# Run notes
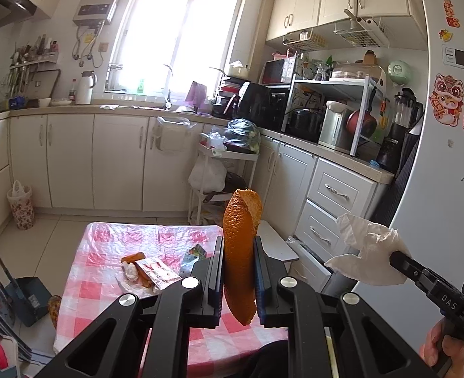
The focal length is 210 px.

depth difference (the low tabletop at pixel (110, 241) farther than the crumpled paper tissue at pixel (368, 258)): 357 mm
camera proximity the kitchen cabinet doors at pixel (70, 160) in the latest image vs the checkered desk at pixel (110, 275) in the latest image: the checkered desk
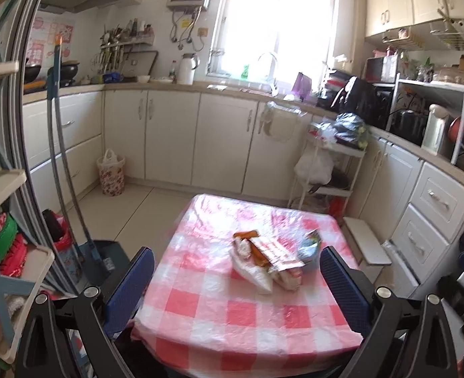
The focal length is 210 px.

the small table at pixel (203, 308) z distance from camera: 330 mm
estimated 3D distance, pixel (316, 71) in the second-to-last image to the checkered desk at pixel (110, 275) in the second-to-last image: 1589 mm
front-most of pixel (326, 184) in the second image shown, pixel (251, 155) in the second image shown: pixel (326, 184) in the second image shown
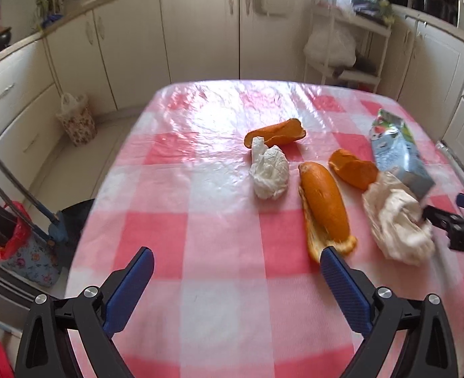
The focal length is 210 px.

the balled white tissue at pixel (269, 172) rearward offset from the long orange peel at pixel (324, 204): 33 mm
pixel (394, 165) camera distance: 150 mm
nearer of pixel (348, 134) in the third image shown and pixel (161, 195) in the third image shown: pixel (161, 195) in the third image shown
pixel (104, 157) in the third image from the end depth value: 1161 mm
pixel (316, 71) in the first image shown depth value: 1198 mm
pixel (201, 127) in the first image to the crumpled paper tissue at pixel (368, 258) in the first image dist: 1280 mm
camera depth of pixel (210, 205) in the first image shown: 1492 mm
